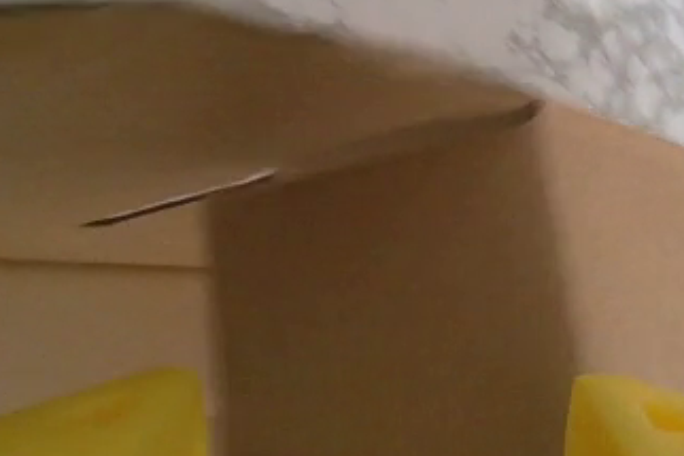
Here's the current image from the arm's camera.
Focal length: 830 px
Q: Identify whether the box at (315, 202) is left or right of the gripper in the image.
A: left
Q: Project the fingertip-to-box vector onto the approach axis: how long is it?
A: approx. 42 millimeters
